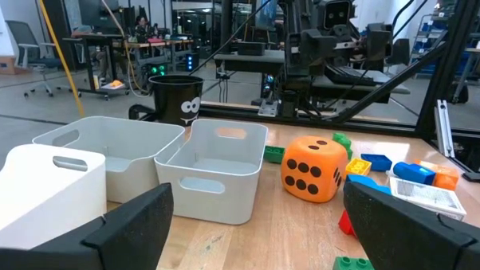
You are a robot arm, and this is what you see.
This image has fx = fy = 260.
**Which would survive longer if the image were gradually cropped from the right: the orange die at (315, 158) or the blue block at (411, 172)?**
the orange die

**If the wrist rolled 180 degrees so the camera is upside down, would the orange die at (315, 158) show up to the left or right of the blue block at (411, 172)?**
right

